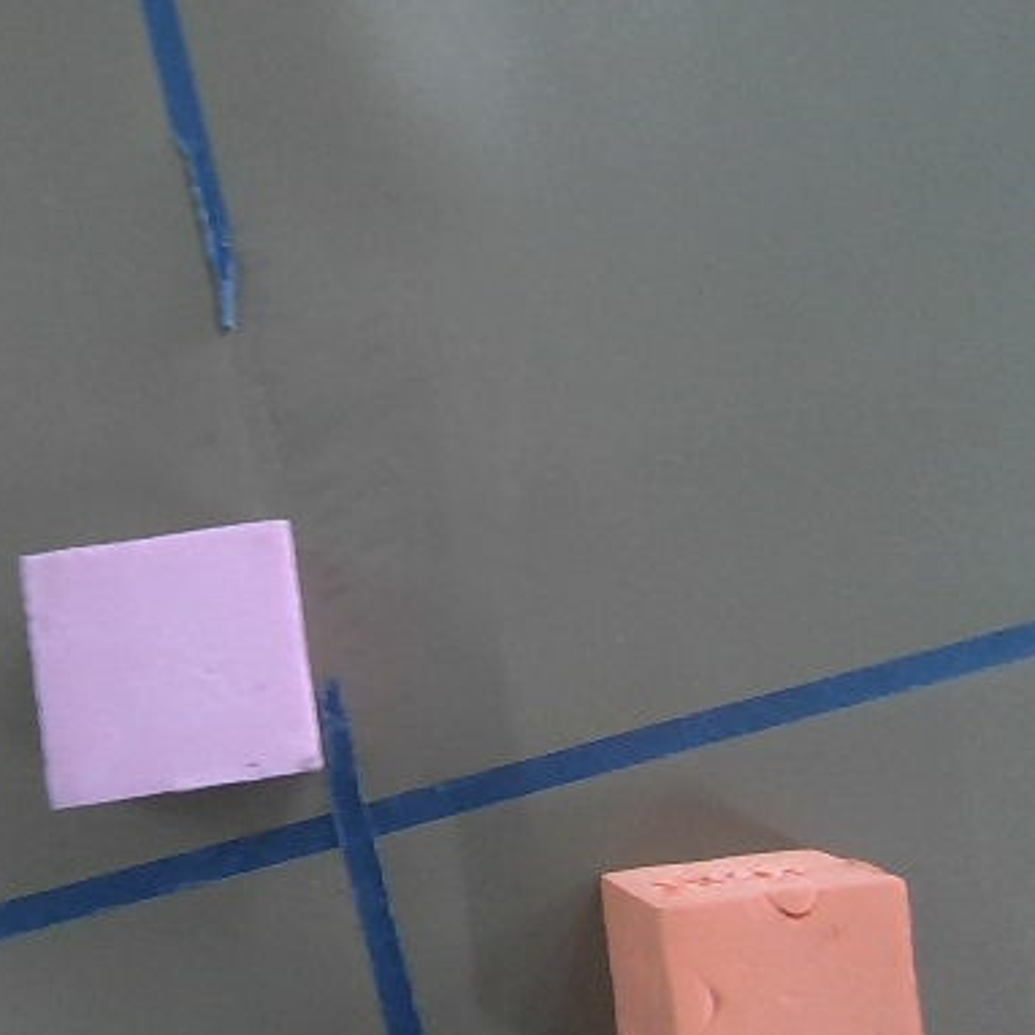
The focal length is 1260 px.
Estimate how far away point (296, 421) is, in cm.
36.0
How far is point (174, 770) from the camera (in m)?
0.293
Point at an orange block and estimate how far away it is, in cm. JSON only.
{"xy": [765, 993], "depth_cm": 29.5}
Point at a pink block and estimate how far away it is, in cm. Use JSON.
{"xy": [169, 638], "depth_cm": 29.5}
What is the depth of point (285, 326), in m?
0.362
